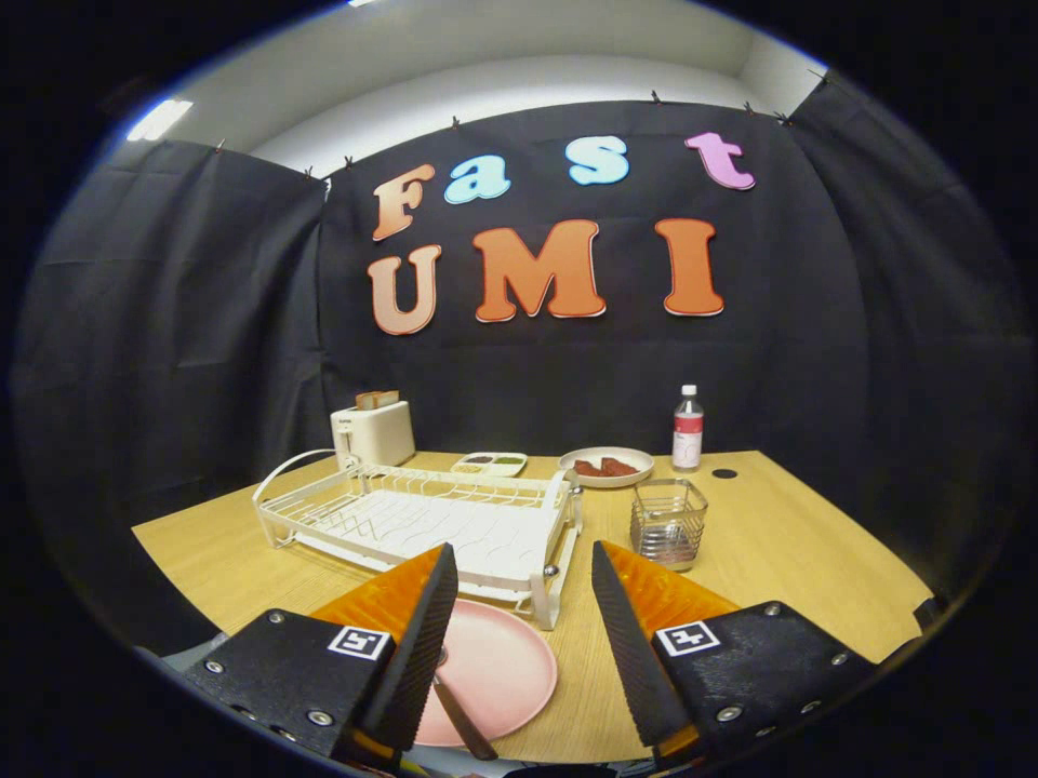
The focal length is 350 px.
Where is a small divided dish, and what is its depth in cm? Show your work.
Pixel: (491, 463)
Opposite edges: (454, 463), (525, 465)
Size in pixels = √((525 - 454)² + (465 - 463)²) = 71 px
True size ≈ 15.4 cm
Depth = focal length · true size / size in pixels = 350 · 15.4 / 71 = 75.9 cm
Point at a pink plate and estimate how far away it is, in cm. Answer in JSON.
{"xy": [500, 665], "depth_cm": 20.3}
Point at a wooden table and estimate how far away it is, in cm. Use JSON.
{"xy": [792, 562], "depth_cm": 28.0}
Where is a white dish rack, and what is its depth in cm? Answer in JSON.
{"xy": [425, 518], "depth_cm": 48.0}
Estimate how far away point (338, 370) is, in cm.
107.0
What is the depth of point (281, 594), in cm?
27.4
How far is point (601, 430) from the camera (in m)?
0.862
